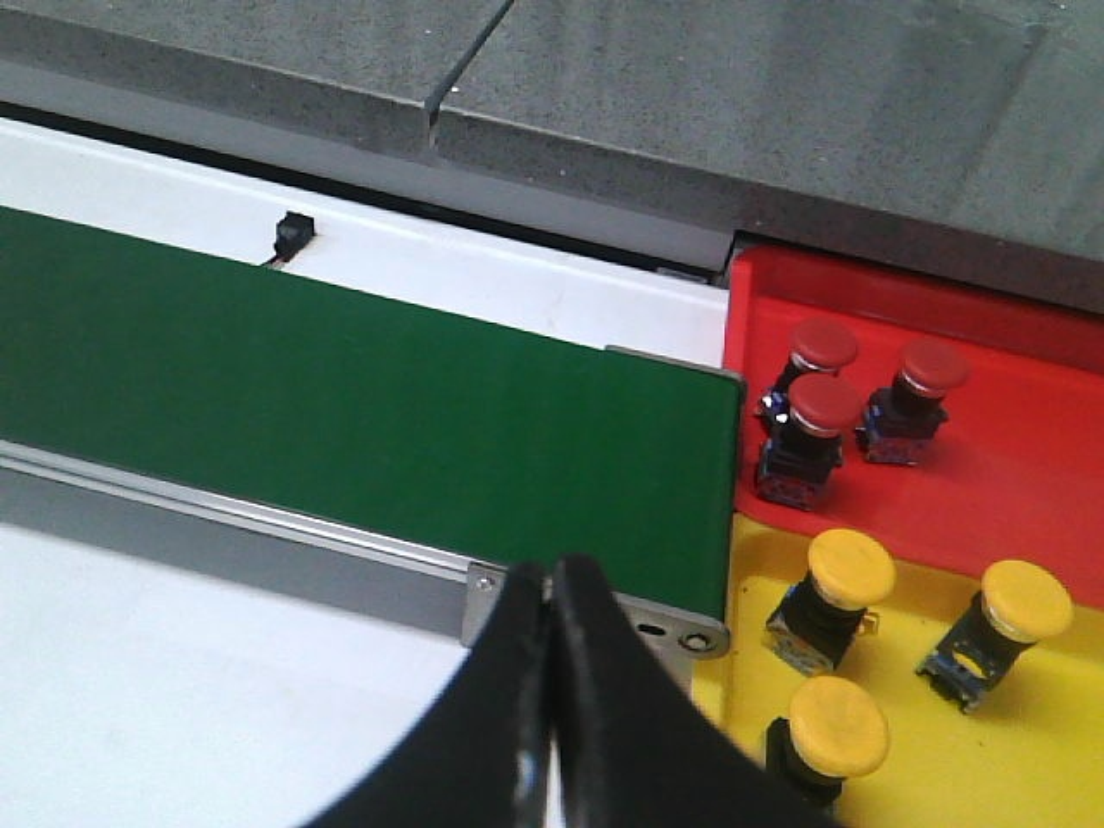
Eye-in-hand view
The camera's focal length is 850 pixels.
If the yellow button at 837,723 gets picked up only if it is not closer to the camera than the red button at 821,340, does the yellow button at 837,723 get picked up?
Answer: No
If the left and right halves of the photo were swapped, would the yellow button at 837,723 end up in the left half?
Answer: Yes
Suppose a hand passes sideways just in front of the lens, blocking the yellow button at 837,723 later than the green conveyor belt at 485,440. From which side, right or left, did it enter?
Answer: Left
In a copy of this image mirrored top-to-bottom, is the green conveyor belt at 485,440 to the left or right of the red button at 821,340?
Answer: Left
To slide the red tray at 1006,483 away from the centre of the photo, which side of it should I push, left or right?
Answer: Left
